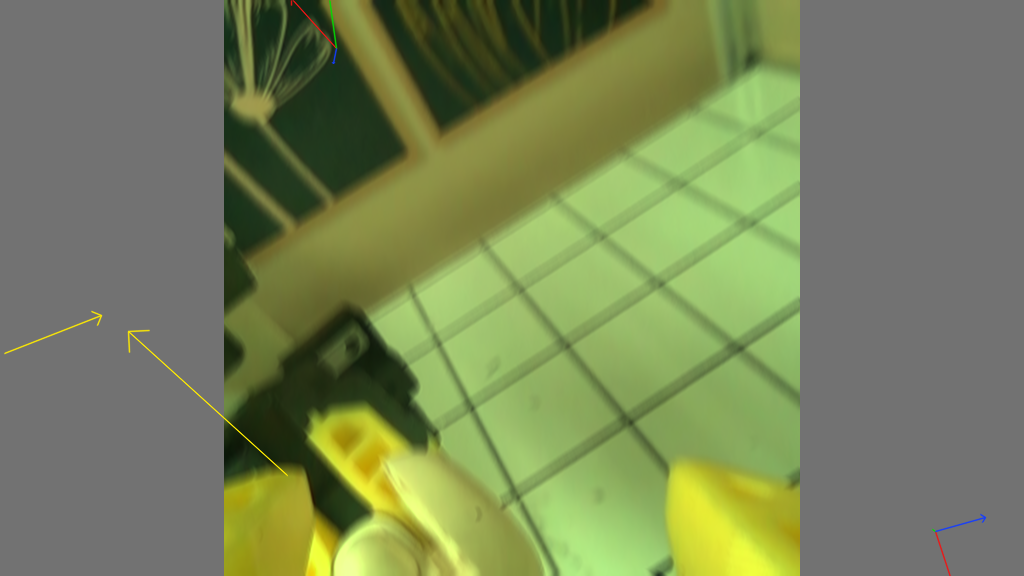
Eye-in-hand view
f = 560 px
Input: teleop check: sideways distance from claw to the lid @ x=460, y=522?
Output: Maybe 0.5 centimeters left.
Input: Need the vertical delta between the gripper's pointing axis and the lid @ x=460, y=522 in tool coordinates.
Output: 2.2 centimeters down relative to the gripper axis.
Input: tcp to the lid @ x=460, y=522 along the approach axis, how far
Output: 1.3 centimeters or so.
